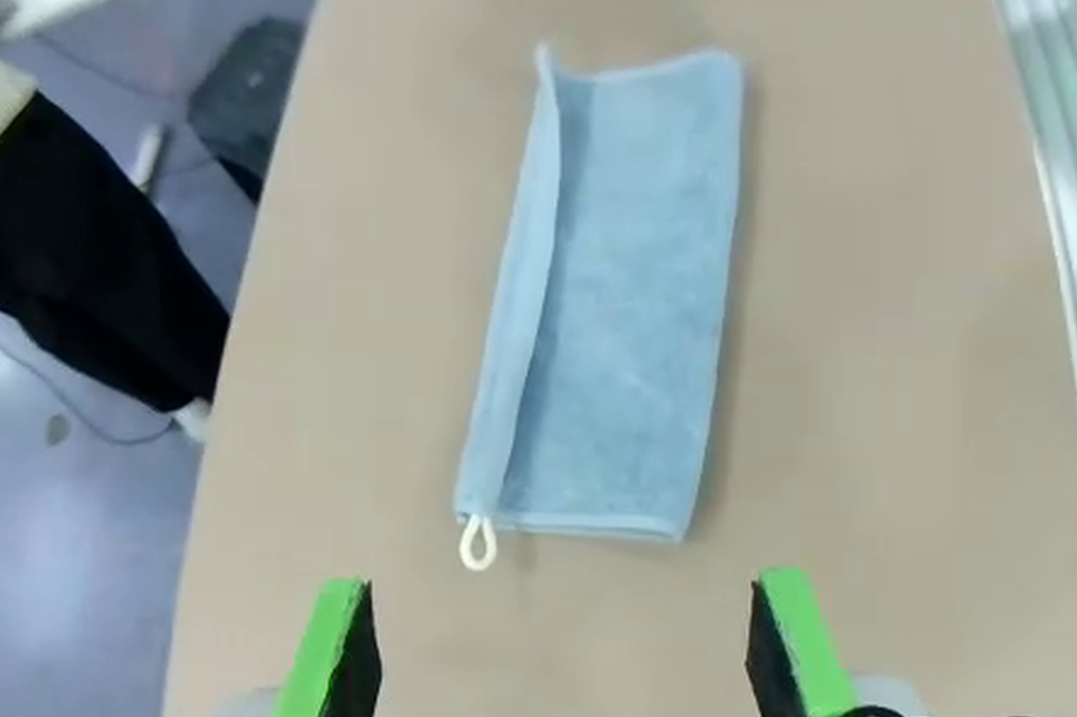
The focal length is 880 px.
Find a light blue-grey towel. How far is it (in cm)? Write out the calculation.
Position in the image: (591, 419)
Opposite edges: (496, 292), (721, 330)
Apparent size = √((721 - 496)² + (330 - 292)²) = 228 px
True size ≈ 15.3 cm
Distance from the camera = focal length × true size / apparent size = 880 × 15.3 / 228 = 59.1 cm
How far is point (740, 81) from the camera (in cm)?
59.1
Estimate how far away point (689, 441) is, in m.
0.514
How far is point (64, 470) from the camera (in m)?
1.860
